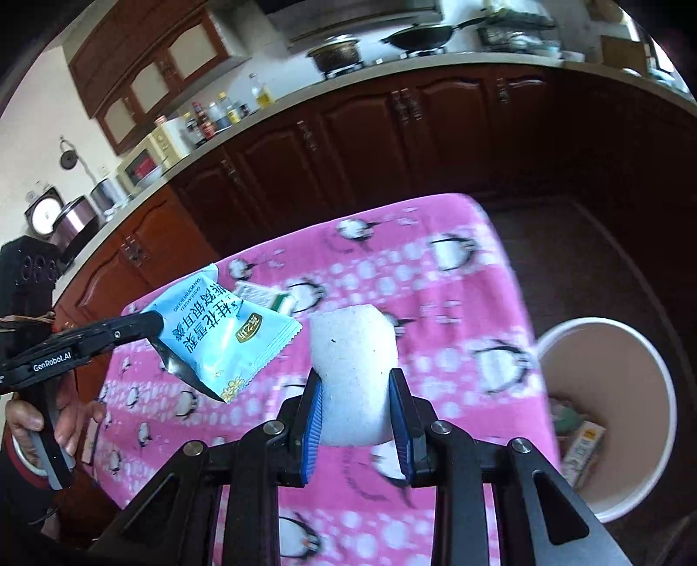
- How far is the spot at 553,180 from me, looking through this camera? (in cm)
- Roughly 94.2 cm
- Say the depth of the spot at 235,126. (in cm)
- Roughly 88.2 cm
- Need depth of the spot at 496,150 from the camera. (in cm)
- Roughly 90.3 cm
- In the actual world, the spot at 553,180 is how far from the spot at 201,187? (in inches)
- Roughly 69.6 in
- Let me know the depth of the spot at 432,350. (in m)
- Roughly 0.237 m
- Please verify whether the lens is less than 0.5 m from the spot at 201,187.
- No
